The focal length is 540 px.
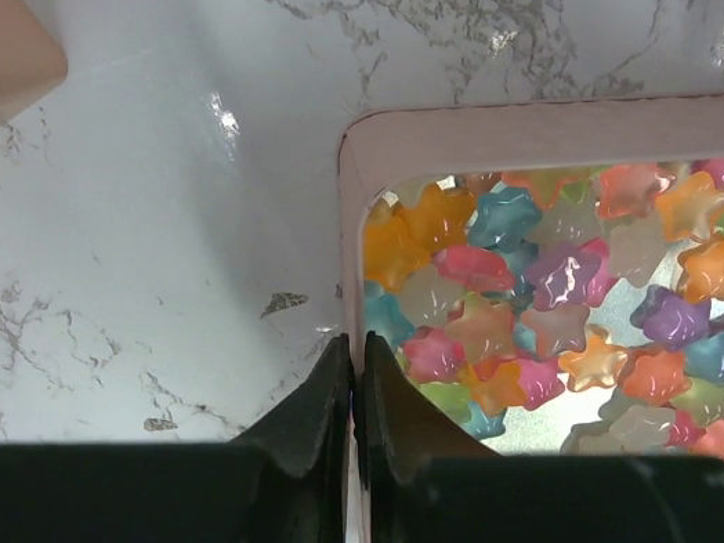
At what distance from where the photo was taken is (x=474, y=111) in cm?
13.8

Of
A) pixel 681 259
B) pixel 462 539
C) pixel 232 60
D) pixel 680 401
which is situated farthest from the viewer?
pixel 680 401

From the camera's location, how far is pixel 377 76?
0.445 feet

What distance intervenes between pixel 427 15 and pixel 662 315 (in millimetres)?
111

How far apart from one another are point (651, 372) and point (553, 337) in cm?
3.9

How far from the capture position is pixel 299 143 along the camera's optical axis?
14.1 centimetres

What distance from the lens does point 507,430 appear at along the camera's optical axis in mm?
177

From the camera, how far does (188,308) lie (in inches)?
6.31

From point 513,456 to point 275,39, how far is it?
121 mm

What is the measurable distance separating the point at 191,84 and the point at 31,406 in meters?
0.12

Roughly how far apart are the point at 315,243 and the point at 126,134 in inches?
2.21

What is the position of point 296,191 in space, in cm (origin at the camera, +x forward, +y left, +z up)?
(14.7, 1.8, 2.2)

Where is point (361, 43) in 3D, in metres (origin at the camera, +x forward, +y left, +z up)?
(0.132, 0.000, 0.055)

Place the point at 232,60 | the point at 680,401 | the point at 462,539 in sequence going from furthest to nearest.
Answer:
the point at 680,401
the point at 232,60
the point at 462,539

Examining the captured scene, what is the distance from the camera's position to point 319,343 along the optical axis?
0.17 m

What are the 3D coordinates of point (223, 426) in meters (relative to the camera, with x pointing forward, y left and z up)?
(0.182, 0.047, -0.052)

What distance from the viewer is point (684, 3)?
5.20 inches

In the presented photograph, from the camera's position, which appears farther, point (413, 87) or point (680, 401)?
point (680, 401)

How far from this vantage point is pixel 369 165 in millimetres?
120

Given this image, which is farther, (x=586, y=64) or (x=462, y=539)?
(x=586, y=64)

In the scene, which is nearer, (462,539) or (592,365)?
(462,539)

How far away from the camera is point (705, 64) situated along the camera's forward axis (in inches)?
5.45

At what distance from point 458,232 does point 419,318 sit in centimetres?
2.7
